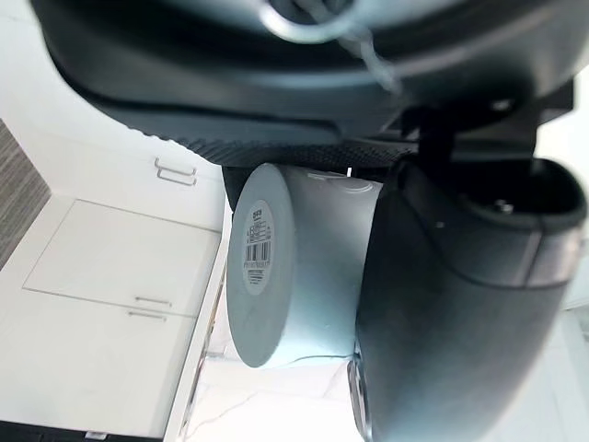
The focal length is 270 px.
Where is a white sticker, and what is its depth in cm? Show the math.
Position in the image: (259, 276)
Opposite edges: (258, 201), (258, 294)
Span in the image = 294 − 201 = 93 px
Actual span ≈ 3.0 cm
Depth = focal length × actual span / span in the image = 270 × 3.0 / 93 = 8.7 cm
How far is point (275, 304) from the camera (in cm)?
7.4
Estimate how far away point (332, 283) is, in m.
0.070
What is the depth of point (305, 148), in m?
0.078
